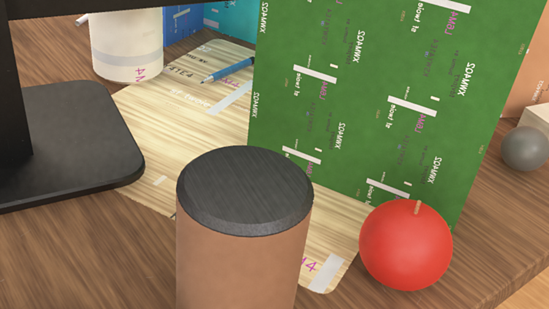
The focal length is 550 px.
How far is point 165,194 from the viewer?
0.442 meters

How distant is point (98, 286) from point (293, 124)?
0.639 feet

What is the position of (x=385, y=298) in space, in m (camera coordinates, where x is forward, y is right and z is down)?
(0.380, 0.077, 0.099)

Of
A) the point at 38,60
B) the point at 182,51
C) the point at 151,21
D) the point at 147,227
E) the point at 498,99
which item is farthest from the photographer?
the point at 182,51

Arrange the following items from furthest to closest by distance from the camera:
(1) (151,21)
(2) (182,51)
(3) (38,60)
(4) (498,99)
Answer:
(2) (182,51)
(3) (38,60)
(1) (151,21)
(4) (498,99)

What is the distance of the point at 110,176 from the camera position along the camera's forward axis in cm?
43.7

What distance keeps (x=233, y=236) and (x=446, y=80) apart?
0.195 meters

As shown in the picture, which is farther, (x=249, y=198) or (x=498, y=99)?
(x=498, y=99)

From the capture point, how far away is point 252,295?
0.293 meters

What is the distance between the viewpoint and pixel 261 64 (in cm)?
43.7

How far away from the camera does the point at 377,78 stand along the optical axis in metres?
0.397

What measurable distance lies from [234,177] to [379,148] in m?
0.167

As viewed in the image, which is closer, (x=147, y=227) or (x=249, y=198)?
(x=249, y=198)

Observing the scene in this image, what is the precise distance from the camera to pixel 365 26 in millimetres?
381

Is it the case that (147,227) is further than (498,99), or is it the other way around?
(147,227)

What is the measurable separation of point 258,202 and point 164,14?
412mm

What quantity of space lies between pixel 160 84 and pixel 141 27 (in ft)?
0.219

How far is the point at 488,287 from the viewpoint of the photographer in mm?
398

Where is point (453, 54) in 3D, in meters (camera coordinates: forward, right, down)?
(0.362, 0.118, -0.066)

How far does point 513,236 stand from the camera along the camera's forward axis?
1.461ft

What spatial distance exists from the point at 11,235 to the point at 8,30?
0.144 metres

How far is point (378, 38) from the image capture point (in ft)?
1.250

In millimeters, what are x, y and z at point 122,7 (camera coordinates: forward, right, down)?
(441, -122, -118)
